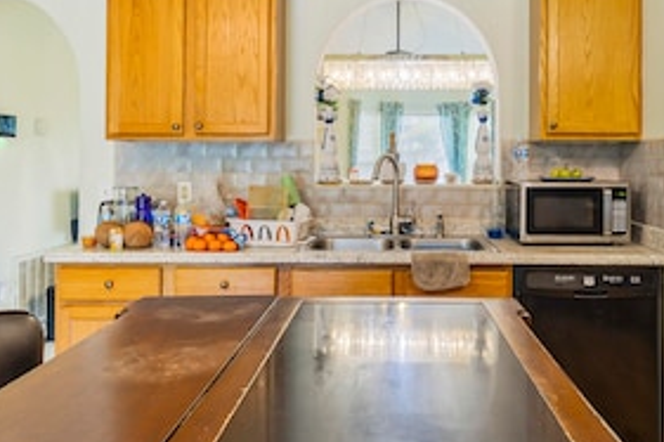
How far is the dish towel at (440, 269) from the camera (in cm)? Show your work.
Endpoints: (409, 272), (470, 272)
Physical span: about 27.1 cm
Apparent span = 470 - 409 = 61 px
Focal length: about 650 px
Depth = focal length * physical span / apparent span = 650 * 27.1 / 61 = 288.8 cm
